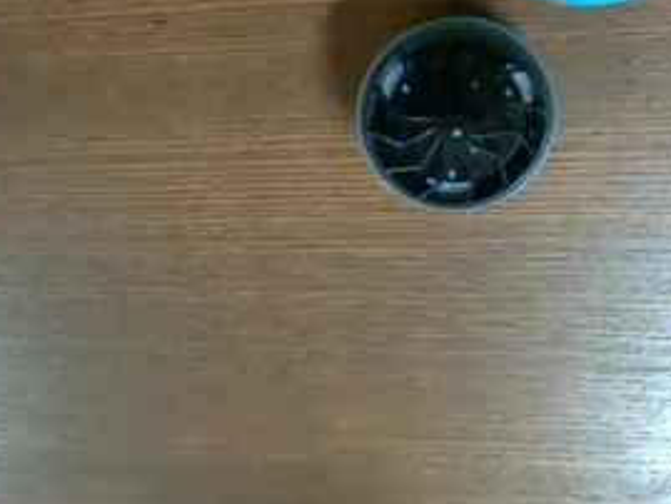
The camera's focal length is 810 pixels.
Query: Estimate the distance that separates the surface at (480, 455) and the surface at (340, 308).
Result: Roughly 7.0 cm.
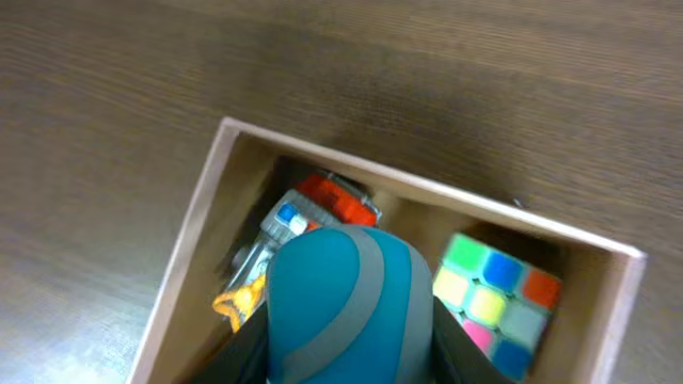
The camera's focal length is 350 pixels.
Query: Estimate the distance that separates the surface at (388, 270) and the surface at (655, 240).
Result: Roughly 23.3 cm.
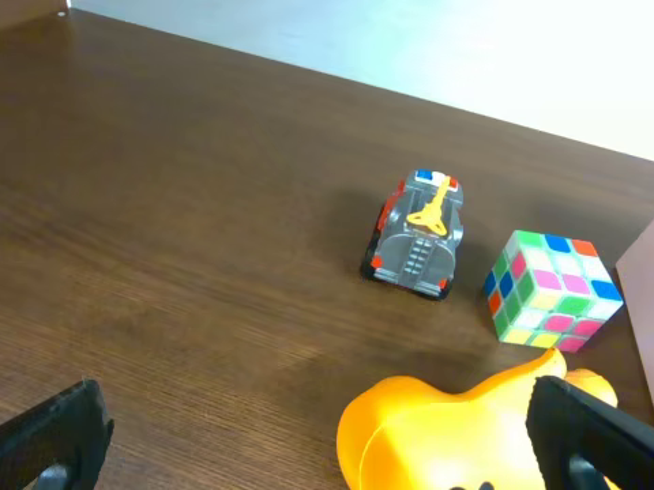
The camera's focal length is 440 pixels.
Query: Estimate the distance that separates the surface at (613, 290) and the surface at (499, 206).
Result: Roughly 16.9 cm.
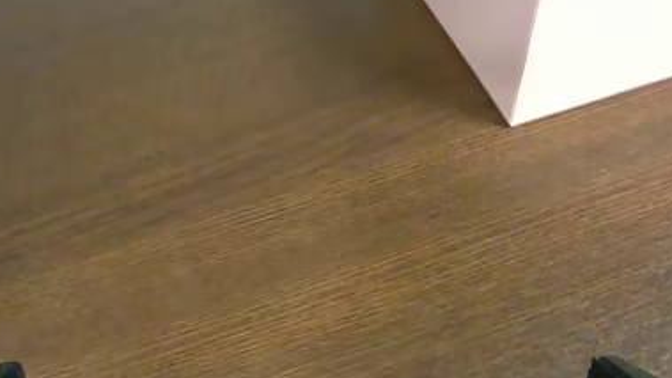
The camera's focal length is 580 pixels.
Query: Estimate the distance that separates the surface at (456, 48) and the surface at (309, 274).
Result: Roughly 15.2 cm.
